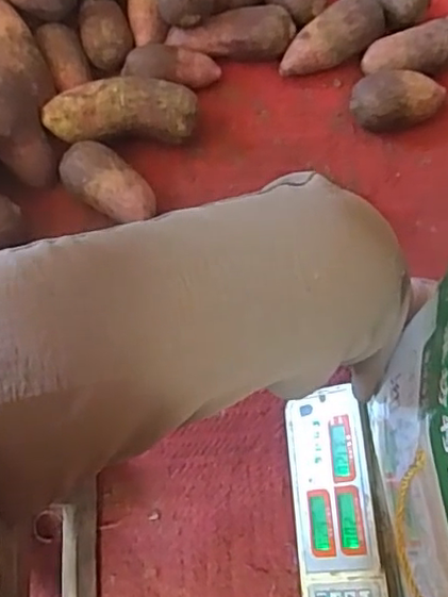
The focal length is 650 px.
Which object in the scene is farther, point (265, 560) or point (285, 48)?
point (285, 48)

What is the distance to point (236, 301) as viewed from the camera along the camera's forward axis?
0.342m

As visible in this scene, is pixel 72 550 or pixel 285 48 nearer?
pixel 72 550

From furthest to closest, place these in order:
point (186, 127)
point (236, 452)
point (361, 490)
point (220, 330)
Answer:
1. point (186, 127)
2. point (236, 452)
3. point (361, 490)
4. point (220, 330)

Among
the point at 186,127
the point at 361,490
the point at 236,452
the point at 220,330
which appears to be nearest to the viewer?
the point at 220,330

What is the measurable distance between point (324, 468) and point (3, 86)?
1.828ft

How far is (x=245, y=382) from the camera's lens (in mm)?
367

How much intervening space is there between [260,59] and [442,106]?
26.0 cm

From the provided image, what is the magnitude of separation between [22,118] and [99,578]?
0.521 m

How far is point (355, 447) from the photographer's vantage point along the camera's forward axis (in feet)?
2.214

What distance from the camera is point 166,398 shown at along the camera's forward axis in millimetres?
371

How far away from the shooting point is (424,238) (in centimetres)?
83.7

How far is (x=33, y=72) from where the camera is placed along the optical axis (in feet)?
2.720

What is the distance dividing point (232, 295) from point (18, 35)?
2.051 ft

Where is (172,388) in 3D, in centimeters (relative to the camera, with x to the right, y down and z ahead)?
(-2.9, 5.1, 36.5)

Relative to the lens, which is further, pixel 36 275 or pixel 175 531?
pixel 175 531

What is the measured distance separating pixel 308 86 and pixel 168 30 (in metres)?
0.207

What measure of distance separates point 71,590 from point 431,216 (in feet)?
2.022

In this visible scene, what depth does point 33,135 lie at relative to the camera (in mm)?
780

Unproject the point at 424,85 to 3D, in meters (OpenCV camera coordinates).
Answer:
(0.258, -0.274, 0.833)

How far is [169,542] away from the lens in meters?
0.705

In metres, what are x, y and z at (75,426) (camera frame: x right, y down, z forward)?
(-0.087, 0.075, 0.383)

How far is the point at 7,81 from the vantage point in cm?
75.8
